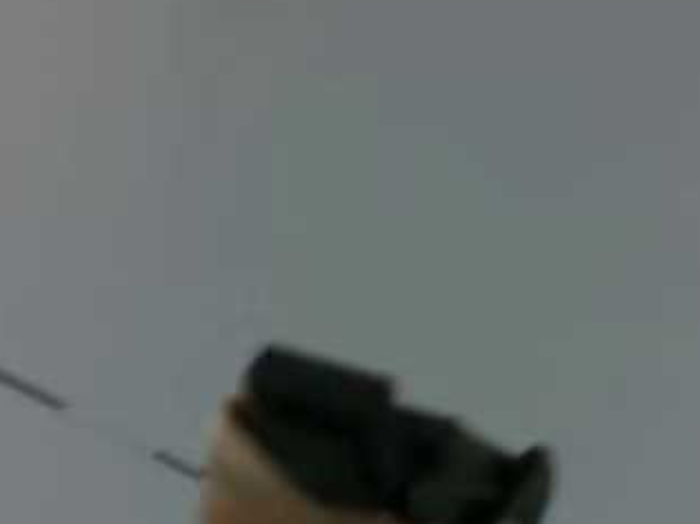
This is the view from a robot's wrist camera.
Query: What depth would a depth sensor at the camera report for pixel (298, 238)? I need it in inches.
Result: 31 inches
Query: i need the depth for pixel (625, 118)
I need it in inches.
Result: 31 inches
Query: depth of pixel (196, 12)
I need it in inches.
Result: 30 inches
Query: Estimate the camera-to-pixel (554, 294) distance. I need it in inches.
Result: 31 inches
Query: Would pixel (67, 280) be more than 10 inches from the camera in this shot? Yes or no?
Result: Yes
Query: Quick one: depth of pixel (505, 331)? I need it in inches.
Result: 31 inches
